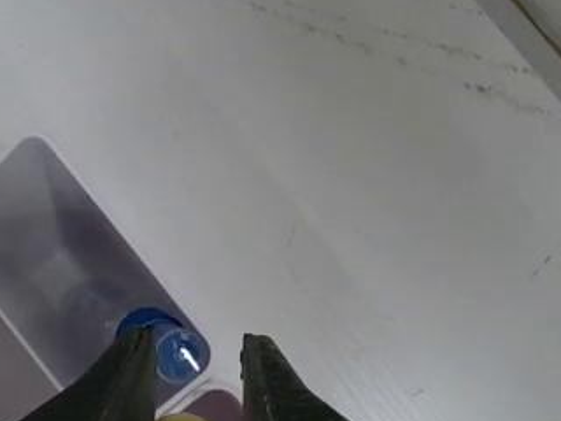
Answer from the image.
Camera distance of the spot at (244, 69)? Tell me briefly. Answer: About 0.370 m from the camera.
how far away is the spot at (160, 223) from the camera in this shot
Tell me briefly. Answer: Depth: 0.346 m.
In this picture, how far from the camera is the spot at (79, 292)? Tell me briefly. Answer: Looks like 0.329 m.
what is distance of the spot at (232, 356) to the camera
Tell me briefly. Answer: Looks like 0.335 m.
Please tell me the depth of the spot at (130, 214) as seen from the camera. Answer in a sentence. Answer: It's 0.345 m away.
